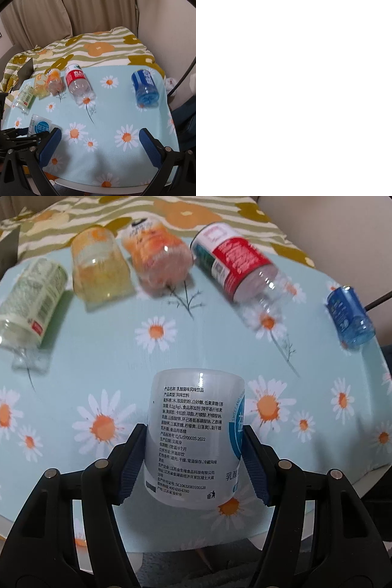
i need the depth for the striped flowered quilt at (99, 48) 79.0 centimeters
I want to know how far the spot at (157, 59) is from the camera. 75.8 centimeters
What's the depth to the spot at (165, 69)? 65.6 centimeters
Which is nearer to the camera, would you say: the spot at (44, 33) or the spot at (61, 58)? the spot at (61, 58)
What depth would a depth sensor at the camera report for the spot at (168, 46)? 51.4 centimeters
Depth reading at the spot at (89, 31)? 117.6 centimeters
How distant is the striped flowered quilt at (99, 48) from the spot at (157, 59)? 60.4 centimeters
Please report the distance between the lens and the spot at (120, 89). 28.2 centimeters
